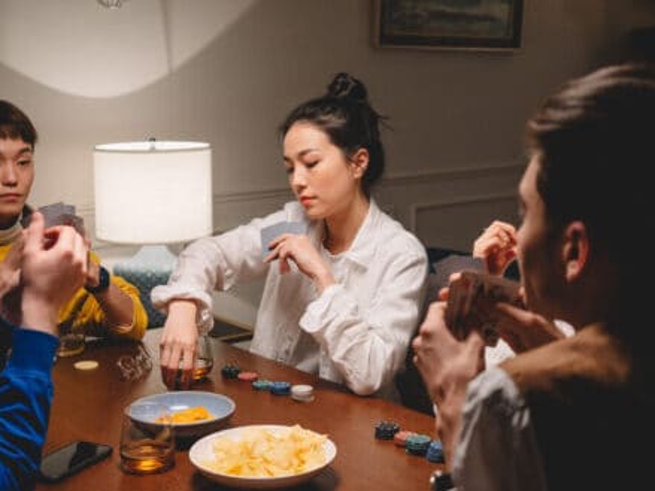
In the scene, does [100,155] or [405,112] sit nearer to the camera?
[100,155]

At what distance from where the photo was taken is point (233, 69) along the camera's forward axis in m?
3.30

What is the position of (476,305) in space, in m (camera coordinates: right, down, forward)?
(0.20, 0.08, 1.19)

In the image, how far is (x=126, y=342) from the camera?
2.14 m

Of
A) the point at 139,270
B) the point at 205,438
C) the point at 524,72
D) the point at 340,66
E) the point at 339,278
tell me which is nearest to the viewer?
the point at 205,438

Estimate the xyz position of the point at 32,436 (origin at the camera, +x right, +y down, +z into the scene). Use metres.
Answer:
(-0.37, 0.24, 1.08)

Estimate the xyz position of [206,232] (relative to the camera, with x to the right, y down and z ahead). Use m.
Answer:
(-0.37, -0.04, 2.66)

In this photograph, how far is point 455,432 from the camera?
1.06 m

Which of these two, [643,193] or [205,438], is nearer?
[643,193]

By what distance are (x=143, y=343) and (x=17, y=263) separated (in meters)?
0.72

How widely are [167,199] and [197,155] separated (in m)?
0.16

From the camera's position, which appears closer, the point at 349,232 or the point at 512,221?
the point at 349,232

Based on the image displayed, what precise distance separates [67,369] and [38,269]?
0.81 metres

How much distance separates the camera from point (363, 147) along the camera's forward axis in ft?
7.46

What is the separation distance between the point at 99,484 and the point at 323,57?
2.57 m

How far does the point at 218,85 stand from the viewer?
128 inches

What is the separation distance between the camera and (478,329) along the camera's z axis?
118 cm

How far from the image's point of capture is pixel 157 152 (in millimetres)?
2467

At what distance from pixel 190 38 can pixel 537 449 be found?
8.58 ft

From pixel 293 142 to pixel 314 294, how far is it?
1.30 feet

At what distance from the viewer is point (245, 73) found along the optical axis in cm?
333

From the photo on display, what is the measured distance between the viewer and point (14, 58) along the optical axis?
9.02 feet

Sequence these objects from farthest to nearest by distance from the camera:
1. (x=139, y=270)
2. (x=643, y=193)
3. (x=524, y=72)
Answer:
1. (x=524, y=72)
2. (x=139, y=270)
3. (x=643, y=193)
